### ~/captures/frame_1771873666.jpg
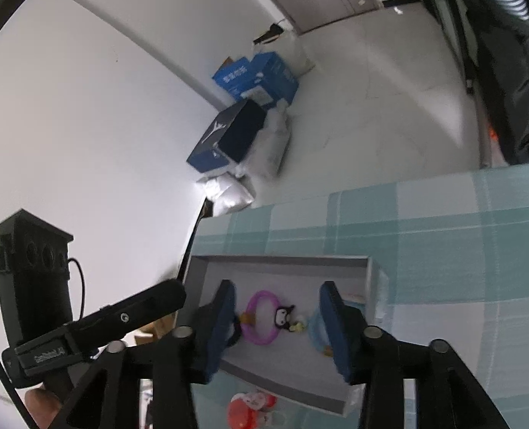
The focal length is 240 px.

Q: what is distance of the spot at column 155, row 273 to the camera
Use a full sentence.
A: The camera sees the spot at column 155, row 273 at a depth of 930 mm.
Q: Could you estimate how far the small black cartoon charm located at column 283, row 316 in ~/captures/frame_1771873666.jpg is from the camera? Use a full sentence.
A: The camera is separated from the small black cartoon charm located at column 283, row 316 in ~/captures/frame_1771873666.jpg by 188 mm.
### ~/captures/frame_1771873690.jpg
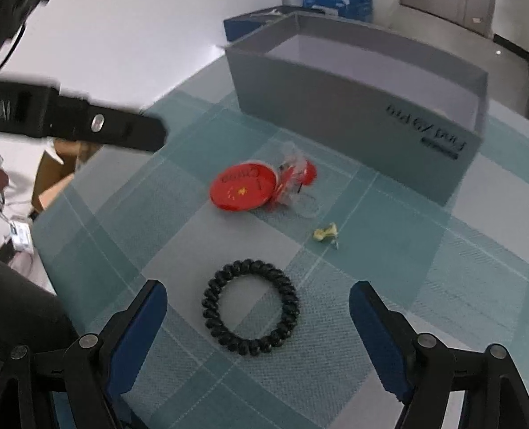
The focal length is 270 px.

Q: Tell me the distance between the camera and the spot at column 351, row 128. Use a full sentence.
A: Relative to the camera, the spot at column 351, row 128 sits at a depth of 160 mm.
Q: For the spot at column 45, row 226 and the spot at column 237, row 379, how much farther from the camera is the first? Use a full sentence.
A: The range offset of the spot at column 45, row 226 beyond the spot at column 237, row 379 is 71 mm.
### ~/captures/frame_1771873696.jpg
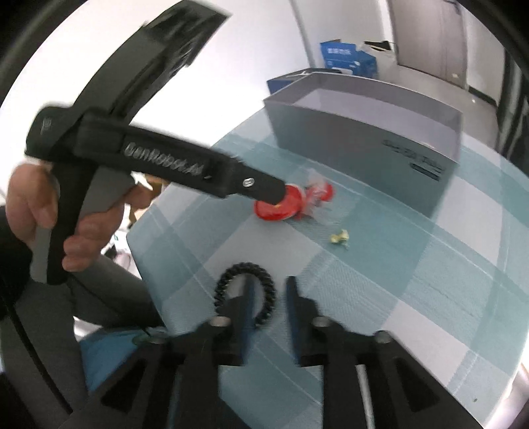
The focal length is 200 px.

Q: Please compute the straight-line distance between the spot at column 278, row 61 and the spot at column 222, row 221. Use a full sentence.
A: The actual distance between the spot at column 278, row 61 and the spot at column 222, row 221 is close to 1131 mm.
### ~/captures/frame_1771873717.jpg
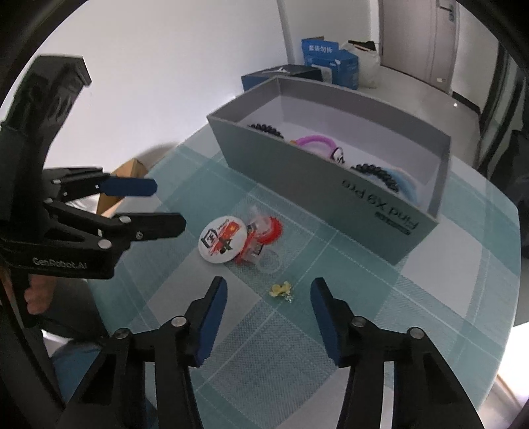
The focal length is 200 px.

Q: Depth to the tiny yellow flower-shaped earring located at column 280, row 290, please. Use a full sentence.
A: The camera is separated from the tiny yellow flower-shaped earring located at column 280, row 290 by 130 mm.
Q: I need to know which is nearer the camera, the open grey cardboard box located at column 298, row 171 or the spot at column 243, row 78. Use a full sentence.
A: Between the open grey cardboard box located at column 298, row 171 and the spot at column 243, row 78, the one closer to the camera is the open grey cardboard box located at column 298, row 171.
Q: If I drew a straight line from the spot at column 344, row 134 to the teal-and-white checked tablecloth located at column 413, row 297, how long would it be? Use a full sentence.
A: The segment joining the spot at column 344, row 134 and the teal-and-white checked tablecloth located at column 413, row 297 has a length of 161 mm.
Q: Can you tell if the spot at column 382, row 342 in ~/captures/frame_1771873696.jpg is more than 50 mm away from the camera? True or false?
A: true
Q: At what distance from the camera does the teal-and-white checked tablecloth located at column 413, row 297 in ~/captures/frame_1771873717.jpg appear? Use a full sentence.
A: The depth of the teal-and-white checked tablecloth located at column 413, row 297 in ~/captures/frame_1771873717.jpg is 111 mm.
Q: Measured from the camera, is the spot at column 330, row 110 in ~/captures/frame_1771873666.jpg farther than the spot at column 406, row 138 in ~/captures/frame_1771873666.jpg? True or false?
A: true
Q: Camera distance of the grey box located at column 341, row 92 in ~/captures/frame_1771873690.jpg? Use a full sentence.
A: The grey box located at column 341, row 92 in ~/captures/frame_1771873690.jpg appears at a camera distance of 143 mm.
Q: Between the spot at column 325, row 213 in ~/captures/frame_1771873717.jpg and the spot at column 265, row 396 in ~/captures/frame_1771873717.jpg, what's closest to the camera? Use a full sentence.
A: Weighing the spot at column 325, row 213 in ~/captures/frame_1771873717.jpg against the spot at column 265, row 396 in ~/captures/frame_1771873717.jpg for camera distance, the nearer is the spot at column 265, row 396 in ~/captures/frame_1771873717.jpg.
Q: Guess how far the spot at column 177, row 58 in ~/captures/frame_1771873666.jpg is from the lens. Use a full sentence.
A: The spot at column 177, row 58 in ~/captures/frame_1771873666.jpg lies at roughly 987 mm from the camera.
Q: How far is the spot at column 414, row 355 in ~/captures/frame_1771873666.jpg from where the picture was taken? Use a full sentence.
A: The depth of the spot at column 414, row 355 in ~/captures/frame_1771873666.jpg is 60 mm.
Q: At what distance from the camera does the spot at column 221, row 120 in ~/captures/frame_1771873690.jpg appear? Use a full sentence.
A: Along the camera's viewing axis, the spot at column 221, row 120 in ~/captures/frame_1771873690.jpg is 224 mm out.
